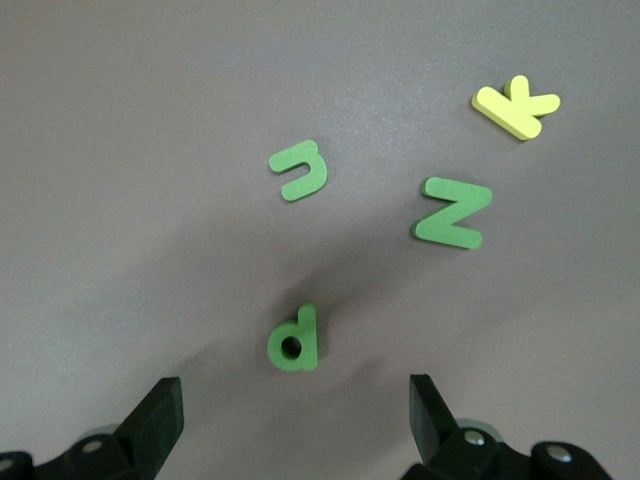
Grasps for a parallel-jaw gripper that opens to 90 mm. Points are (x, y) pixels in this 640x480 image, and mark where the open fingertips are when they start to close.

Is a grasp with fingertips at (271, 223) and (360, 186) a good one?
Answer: No

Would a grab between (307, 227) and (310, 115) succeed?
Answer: Yes

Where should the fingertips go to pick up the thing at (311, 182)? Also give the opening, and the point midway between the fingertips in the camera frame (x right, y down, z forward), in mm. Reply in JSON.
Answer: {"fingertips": [[256, 190], [345, 151]], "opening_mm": 46, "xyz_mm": [-10, -34, 184]}

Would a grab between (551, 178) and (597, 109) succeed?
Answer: No

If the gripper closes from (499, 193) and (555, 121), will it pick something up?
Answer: No

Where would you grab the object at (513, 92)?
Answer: [[483, 144], [537, 64]]

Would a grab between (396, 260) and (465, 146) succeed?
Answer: Yes

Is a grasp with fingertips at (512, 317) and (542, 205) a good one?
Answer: No

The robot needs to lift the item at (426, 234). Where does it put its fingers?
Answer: [[434, 268], [465, 155]]

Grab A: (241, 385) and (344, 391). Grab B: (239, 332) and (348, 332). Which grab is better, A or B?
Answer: B

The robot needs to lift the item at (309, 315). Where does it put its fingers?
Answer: [[249, 334], [338, 335]]

